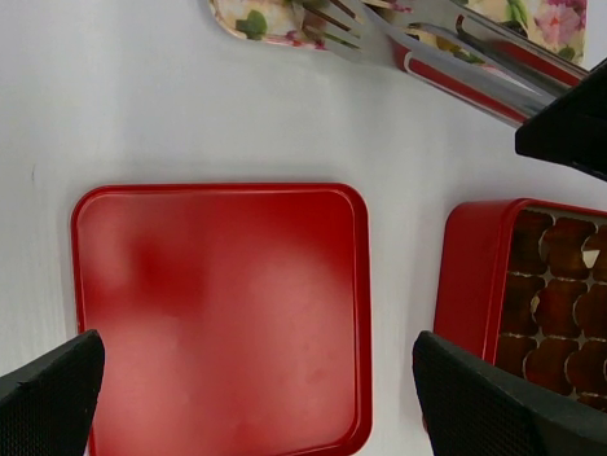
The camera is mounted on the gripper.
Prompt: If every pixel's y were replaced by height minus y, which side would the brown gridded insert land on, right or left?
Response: right

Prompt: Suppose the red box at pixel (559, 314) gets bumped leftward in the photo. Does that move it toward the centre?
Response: yes

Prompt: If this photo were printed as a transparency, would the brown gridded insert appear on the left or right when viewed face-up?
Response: right

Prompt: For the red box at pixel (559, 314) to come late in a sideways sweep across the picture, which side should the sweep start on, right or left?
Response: left

